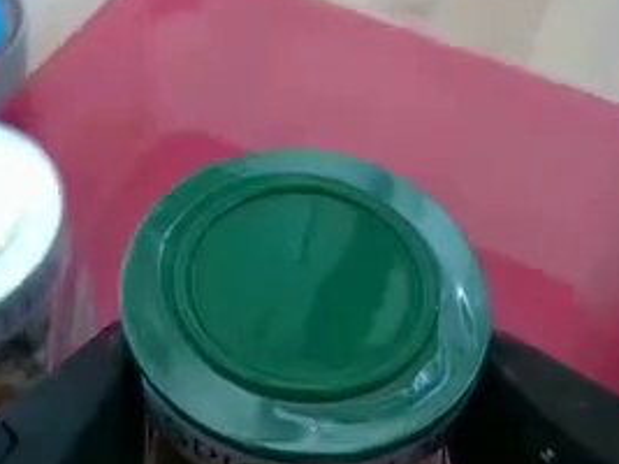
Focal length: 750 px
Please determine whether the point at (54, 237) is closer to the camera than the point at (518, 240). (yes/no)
Yes

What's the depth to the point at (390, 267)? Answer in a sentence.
The camera sees the point at (390, 267) at a depth of 0.086 meters.

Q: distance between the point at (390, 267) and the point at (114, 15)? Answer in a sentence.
The Euclidean distance from the point at (390, 267) to the point at (114, 15) measures 0.172 meters.

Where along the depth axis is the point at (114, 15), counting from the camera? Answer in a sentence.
Measured from the camera, the point at (114, 15) is 0.227 meters away.

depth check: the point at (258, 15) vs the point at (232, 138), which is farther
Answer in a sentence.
Looking at the point at (258, 15) and the point at (232, 138), the one further back is the point at (232, 138).

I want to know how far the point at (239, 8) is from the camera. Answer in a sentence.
In this image, the depth of the point at (239, 8) is roughly 0.243 meters.

